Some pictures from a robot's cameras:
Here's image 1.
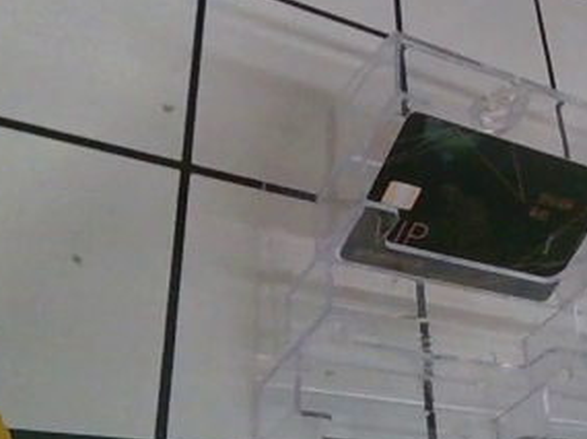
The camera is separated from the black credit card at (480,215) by 25.7 centimeters.
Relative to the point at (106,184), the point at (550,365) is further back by 5.1 centimeters.
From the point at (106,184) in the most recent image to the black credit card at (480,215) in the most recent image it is 12.7 centimeters.
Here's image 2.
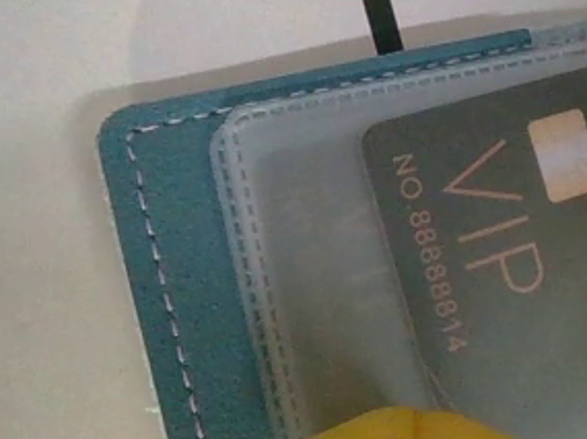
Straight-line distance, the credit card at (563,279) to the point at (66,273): 6.1 centimeters.
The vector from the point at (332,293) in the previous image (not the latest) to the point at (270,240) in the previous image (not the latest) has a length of 3.0 centimeters.
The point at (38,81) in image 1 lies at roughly 29.3 centimeters from the camera.
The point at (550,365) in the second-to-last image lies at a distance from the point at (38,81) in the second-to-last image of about 23.0 centimeters.
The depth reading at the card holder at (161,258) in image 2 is 9.8 centimeters.
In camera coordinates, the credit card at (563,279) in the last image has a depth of 10.3 centimeters.
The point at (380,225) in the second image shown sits 10.0 centimeters from the camera.
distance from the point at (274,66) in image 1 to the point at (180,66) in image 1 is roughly 4.3 centimeters
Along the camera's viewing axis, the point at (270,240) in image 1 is 30.6 centimeters out.
